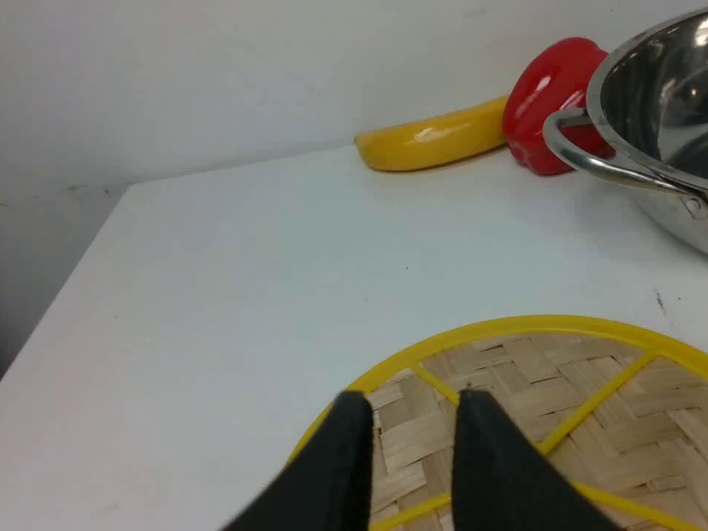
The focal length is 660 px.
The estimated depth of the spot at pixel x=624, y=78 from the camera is 40.0 cm.
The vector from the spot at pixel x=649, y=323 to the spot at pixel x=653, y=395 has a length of 6.3 cm.
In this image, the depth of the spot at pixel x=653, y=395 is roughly 27.0 cm.
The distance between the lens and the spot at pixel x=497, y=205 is 44.0 cm.
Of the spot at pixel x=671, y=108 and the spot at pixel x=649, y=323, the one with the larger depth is the spot at pixel x=671, y=108.
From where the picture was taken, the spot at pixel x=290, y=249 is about 45.3 cm away.
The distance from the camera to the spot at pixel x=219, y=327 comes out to 40.3 cm.
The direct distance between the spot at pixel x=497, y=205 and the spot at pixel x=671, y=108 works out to 13.4 cm.
